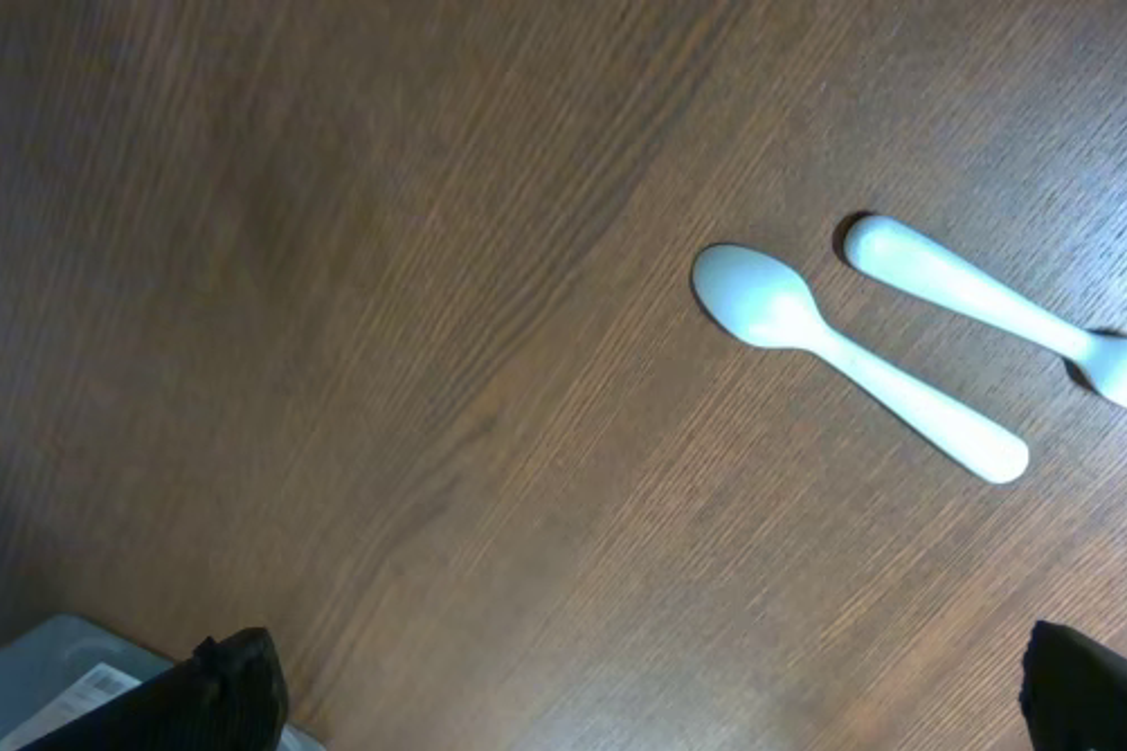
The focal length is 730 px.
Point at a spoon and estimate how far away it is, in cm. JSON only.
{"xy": [754, 293], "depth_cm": 28.2}
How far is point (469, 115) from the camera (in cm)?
28.0
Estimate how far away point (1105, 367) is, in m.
0.279
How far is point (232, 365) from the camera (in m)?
0.328
